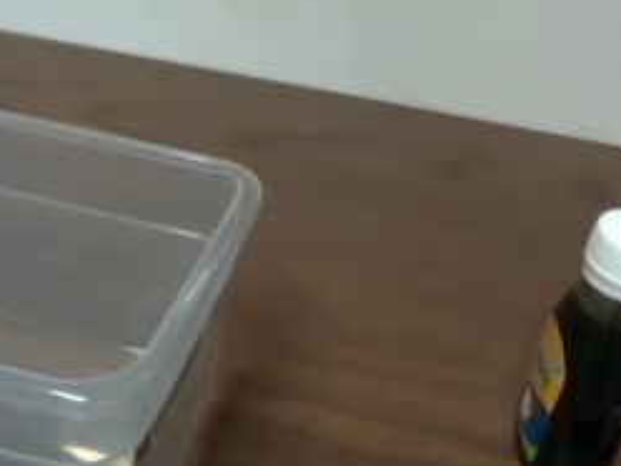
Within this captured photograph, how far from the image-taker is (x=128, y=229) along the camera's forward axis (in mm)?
318

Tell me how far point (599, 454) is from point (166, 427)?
16.2 centimetres

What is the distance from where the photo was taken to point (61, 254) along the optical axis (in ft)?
1.091

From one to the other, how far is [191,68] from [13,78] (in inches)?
5.14

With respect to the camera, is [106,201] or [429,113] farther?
[429,113]

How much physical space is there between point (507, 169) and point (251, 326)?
25.0 cm

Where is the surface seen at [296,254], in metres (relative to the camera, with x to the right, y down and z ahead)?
(-0.007, 0.011, 0.443)

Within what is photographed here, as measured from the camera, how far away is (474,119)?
603mm

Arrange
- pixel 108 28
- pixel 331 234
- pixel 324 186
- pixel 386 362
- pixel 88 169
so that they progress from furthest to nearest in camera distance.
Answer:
1. pixel 108 28
2. pixel 324 186
3. pixel 331 234
4. pixel 386 362
5. pixel 88 169

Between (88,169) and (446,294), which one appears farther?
(446,294)

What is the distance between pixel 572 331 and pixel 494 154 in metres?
0.299

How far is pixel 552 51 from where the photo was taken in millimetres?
564

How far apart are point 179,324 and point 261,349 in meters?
0.148

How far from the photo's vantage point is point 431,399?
0.360m

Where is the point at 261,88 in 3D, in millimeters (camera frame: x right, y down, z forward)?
(-37, -110, 619)

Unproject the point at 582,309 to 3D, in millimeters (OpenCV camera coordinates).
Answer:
(97, 27, 287)

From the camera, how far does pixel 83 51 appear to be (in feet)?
2.098

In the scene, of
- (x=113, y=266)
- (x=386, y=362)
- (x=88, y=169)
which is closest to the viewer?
(x=88, y=169)

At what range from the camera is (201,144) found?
535 mm

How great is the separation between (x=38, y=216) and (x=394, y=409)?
16.9 cm

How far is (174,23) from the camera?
1.975 ft

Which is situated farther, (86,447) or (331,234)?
(331,234)

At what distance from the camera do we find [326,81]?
0.604 m
